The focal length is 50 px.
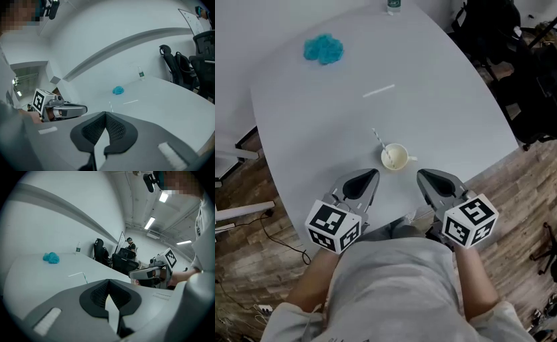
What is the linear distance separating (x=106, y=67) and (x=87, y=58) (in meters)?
0.411

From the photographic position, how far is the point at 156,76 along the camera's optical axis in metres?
0.891

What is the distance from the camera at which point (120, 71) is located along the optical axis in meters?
1.018

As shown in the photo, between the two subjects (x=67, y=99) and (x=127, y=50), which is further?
(x=67, y=99)

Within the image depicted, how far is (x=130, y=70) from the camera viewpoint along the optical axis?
0.975 meters

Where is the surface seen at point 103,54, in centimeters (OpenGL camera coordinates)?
(-6.9, 60.9, -99.4)

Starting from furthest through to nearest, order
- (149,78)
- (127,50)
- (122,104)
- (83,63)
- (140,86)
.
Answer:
(83,63) → (127,50) → (149,78) → (140,86) → (122,104)

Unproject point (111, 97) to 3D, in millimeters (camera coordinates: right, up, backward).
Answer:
(48, -161, -716)

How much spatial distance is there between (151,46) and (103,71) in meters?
1.086

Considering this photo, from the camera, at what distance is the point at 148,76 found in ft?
2.638

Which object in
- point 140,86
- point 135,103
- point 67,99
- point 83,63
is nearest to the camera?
point 135,103

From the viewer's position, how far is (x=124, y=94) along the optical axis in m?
0.627

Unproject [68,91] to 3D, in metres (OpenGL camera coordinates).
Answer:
(-1.051, -0.161, -1.297)

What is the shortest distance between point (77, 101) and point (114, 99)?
4.134ft

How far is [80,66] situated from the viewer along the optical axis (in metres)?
1.119

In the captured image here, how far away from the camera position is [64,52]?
0.995 m

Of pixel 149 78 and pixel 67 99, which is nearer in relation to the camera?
pixel 149 78

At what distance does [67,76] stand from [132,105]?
161.1cm

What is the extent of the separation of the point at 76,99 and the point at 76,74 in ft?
2.333

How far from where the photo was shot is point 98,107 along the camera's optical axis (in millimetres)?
609

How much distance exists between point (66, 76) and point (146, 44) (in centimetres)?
197.4

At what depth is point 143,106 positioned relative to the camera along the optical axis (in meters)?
0.326
